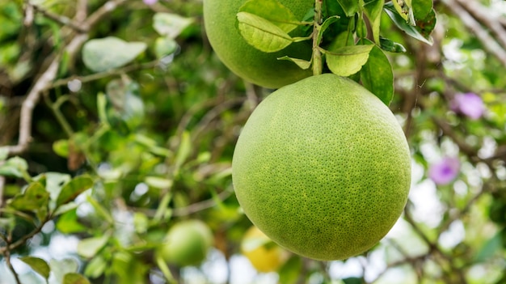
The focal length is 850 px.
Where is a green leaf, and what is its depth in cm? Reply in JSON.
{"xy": [110, 52], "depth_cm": 111.3}
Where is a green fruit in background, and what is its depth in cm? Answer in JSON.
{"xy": [322, 167], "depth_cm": 75.1}
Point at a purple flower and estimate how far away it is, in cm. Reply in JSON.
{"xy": [468, 105], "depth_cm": 137.4}
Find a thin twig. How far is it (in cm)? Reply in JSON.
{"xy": [103, 74], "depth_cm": 112.4}
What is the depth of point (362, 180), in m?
0.753
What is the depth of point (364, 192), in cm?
75.4
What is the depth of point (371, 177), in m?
0.754
